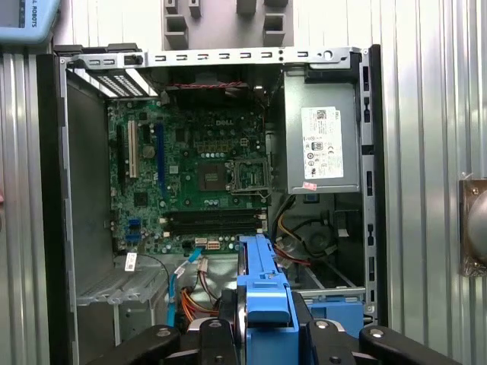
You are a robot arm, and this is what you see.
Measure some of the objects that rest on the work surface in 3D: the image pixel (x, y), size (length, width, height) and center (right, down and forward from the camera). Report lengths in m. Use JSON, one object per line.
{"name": "grey plastic holder", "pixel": [119, 286], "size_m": [0.081, 0.013, 0.158], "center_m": [-0.148, 0.131, 0.406]}

